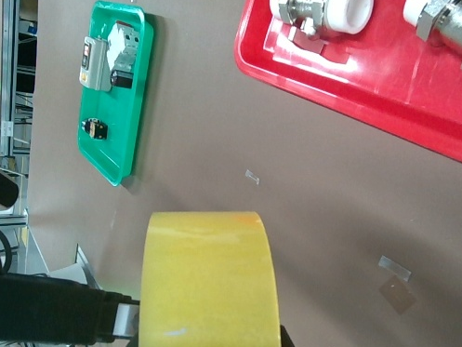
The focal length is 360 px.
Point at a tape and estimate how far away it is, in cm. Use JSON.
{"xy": [210, 345], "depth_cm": 12.5}
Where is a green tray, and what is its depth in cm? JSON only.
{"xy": [117, 107], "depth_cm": 75.5}
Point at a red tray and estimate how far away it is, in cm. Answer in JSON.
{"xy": [379, 75], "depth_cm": 33.3}
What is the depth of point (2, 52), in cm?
172.6
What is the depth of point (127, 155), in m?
0.702
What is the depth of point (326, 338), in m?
0.397
